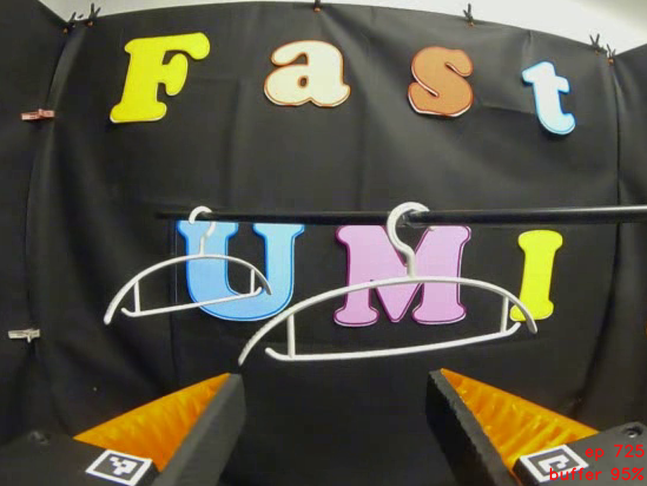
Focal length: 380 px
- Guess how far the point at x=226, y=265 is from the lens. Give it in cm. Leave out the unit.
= 94.2
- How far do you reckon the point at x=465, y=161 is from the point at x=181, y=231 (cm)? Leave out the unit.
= 80.3
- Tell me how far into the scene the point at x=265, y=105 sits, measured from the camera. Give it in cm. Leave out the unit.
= 96.1
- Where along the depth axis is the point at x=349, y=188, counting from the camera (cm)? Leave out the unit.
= 97.8
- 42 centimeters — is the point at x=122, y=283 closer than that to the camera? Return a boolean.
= False
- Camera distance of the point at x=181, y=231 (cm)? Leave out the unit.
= 94.1
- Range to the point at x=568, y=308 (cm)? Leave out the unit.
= 96.7
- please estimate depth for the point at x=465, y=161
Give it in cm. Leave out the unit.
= 96.8
